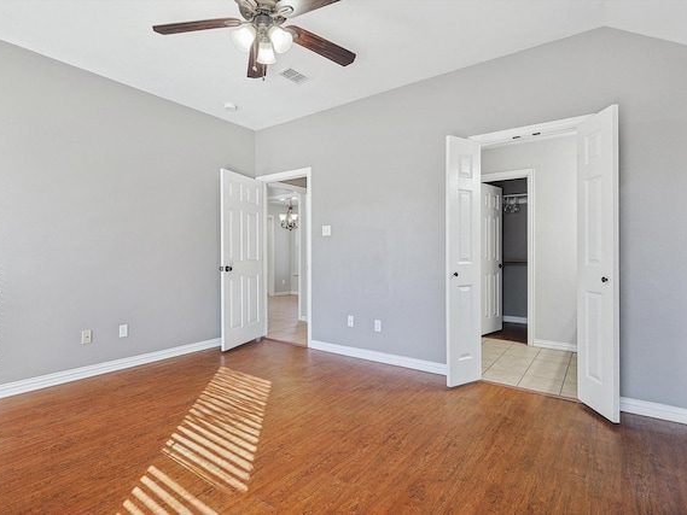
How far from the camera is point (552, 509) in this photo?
169 centimetres

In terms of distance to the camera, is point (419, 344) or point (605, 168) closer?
point (605, 168)

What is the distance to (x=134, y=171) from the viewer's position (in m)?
3.71

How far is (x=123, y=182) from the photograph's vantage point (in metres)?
3.62

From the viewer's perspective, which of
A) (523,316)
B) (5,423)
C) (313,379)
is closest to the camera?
(5,423)

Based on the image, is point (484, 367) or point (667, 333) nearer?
point (667, 333)

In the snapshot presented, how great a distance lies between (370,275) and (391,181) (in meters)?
1.02

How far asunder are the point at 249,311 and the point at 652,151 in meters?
4.14

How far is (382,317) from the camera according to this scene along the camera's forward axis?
392 cm

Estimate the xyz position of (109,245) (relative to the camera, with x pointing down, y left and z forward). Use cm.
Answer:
(-12, 229, 351)

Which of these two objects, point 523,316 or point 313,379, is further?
point 523,316

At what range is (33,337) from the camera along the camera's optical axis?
3023 millimetres

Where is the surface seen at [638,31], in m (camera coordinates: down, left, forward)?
(-1.58, -2.06, 2.65)

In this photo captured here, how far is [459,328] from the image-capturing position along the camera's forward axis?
321 centimetres

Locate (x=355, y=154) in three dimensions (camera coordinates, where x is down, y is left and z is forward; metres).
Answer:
(-1.14, -0.13, 4.10)

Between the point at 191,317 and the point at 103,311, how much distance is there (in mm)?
961

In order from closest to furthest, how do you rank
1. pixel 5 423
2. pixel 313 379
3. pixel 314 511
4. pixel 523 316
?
pixel 314 511
pixel 5 423
pixel 313 379
pixel 523 316

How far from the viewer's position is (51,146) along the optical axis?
3.12m

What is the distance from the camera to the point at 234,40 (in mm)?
2220

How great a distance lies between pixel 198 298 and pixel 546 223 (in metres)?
4.31

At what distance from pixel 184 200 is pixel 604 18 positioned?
4.10 metres

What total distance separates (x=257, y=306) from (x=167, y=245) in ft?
4.57

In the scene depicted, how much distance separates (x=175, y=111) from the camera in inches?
160
